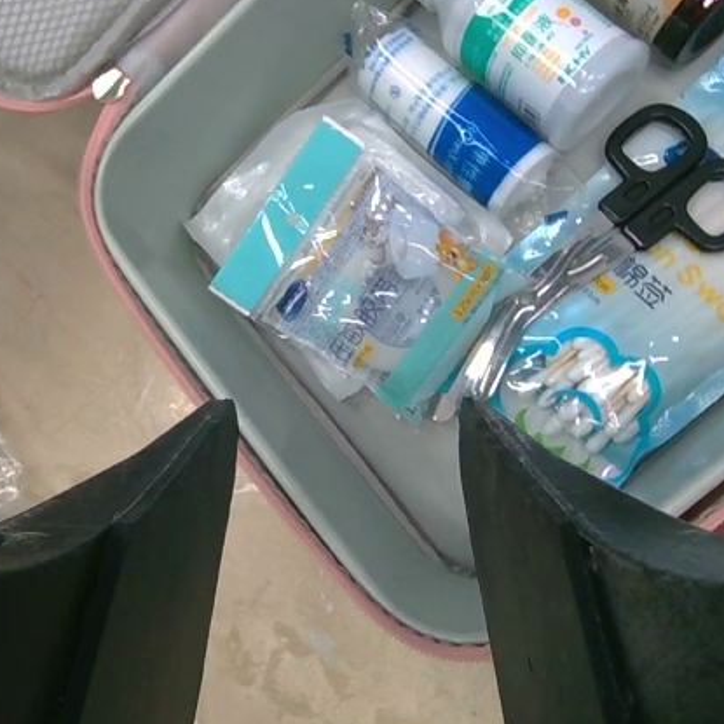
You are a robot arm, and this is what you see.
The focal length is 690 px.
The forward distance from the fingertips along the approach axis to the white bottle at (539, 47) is 14.9cm.
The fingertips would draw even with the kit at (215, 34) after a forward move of 15.0cm.
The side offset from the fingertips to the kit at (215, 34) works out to 4.6cm to the left.
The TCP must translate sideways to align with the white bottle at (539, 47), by 6.8cm to the right.
